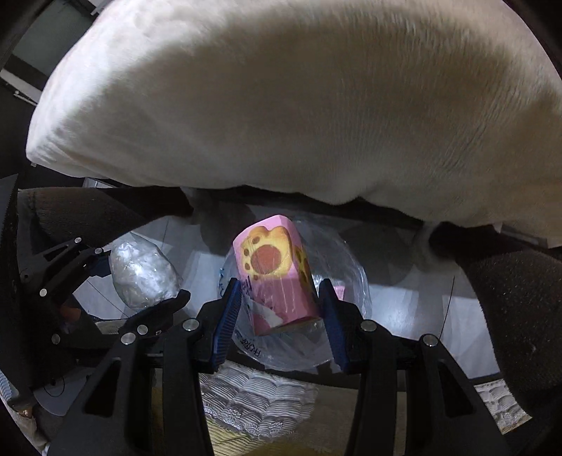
closer one? the pale lacy mat located at x=260, y=396 / the spot at pixel x=243, y=377
Answer:
the pale lacy mat located at x=260, y=396
Report the depth value at the pink paw-print wrapper located at x=278, y=274. Report lengths in centimeters.
Answer:
around 10.4cm
Find the depth of the spot at pixel x=391, y=285. Report lengths in centimeters.
Answer:
around 40.3cm
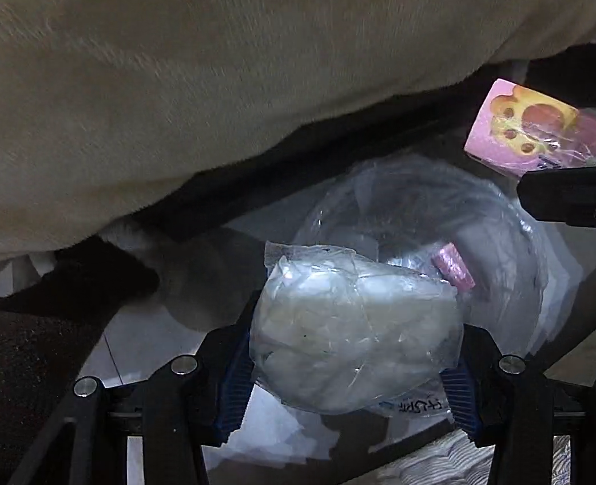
closer one? the beige bed cover located at x=233, y=1 / the spot at pixel x=210, y=223
Answer:
the beige bed cover located at x=233, y=1
Report the depth value at the pink wrapper located at x=542, y=133. Report lengths in centimeters.
Answer:
around 10.0cm
Find the depth of the spot at pixel x=549, y=152. Report lengths in centimeters.
Answer:
around 9.8cm
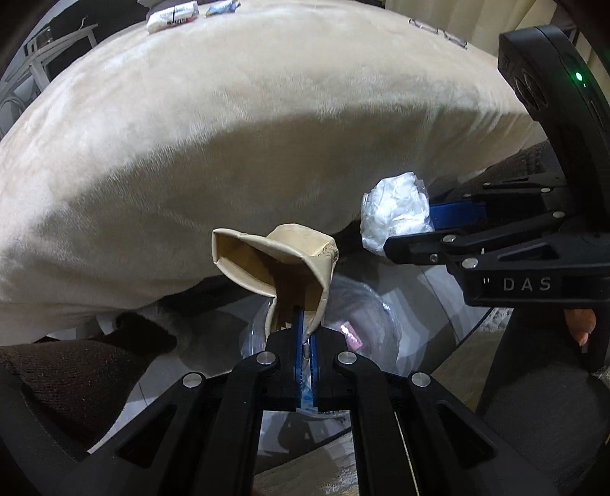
closer one? the spot at pixel x=131, y=395 / the spot at pixel x=183, y=183
Answer:
the spot at pixel x=183, y=183
Report the depth value at the spot at pixel x=247, y=128. Report lengths in centimeters.
Answer:
around 11.9cm
Find the depth of the spot at pixel x=129, y=110. Report lengths in centimeters.
Answer:
around 9.5cm
